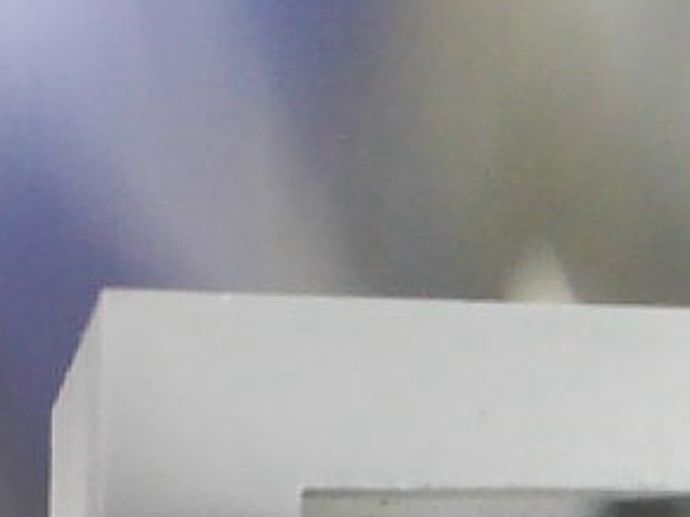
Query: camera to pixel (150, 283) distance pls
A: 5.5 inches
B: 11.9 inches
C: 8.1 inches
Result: B: 11.9 inches
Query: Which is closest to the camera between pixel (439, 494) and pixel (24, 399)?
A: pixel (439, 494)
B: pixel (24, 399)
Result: A: pixel (439, 494)
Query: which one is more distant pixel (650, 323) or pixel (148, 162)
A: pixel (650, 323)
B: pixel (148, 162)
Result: B: pixel (148, 162)
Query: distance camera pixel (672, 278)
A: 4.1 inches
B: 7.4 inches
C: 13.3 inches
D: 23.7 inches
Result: C: 13.3 inches
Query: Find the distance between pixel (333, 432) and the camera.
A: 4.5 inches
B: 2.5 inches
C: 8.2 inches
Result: A: 4.5 inches
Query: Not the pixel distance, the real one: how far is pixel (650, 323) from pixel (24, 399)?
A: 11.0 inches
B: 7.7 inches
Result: B: 7.7 inches
